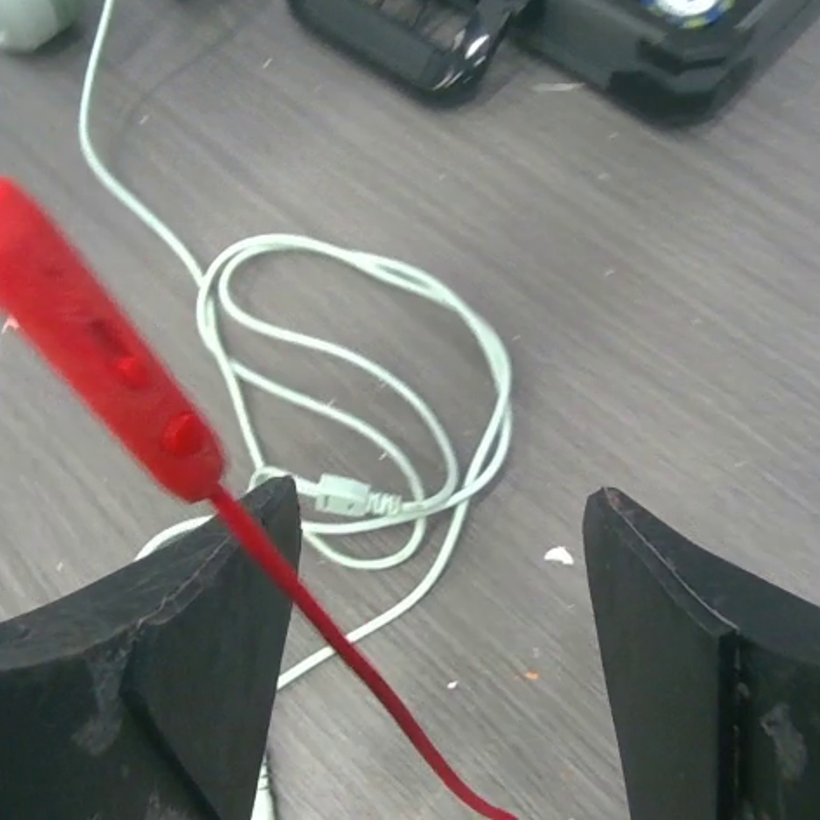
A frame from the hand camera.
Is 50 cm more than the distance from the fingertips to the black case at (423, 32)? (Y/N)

Y.

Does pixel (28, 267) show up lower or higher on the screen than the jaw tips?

Higher.

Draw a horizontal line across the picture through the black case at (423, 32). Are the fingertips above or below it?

Below.

